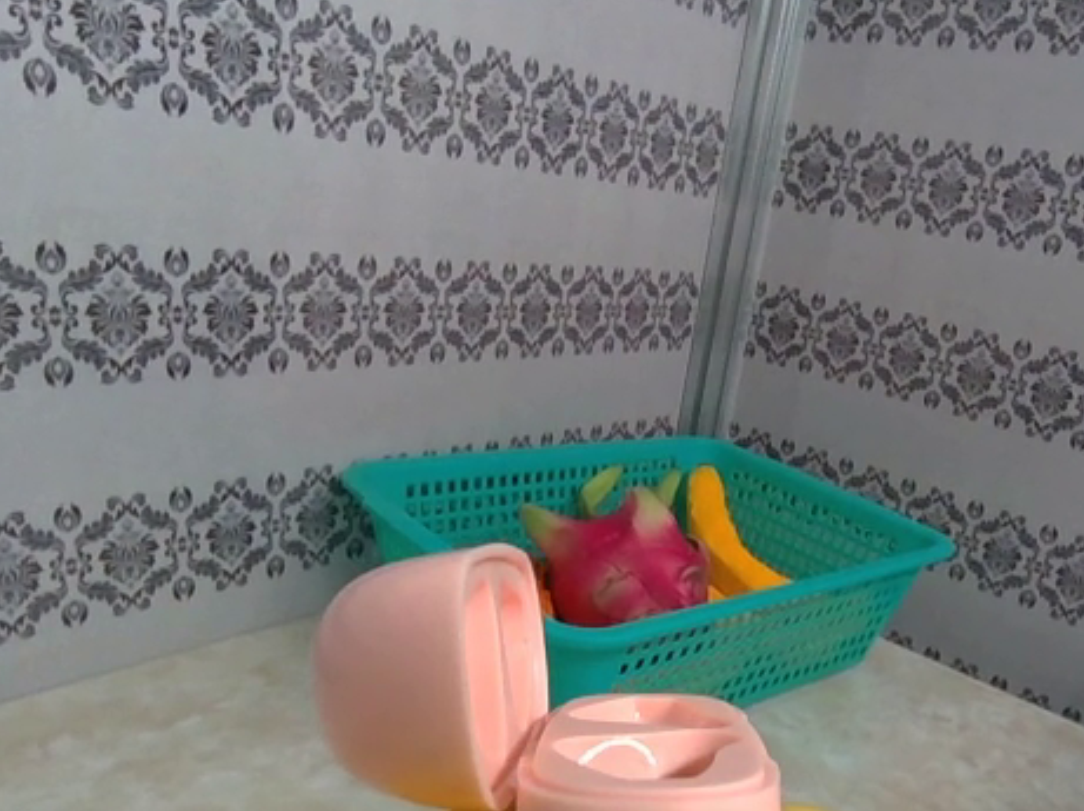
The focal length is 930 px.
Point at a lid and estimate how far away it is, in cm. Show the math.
Position in the image: (431, 666)
Edges: (424, 557), (438, 804)
Size in the image = sqrt((438 - 424)^2 + (804 - 557)^2) = 247 px
True size: about 2.0 cm
Depth = focal length * true size / size in the image = 930 * 2.0 / 247 = 7.5 cm
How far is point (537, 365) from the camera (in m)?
0.716
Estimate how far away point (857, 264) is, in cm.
77.6
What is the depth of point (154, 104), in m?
0.449
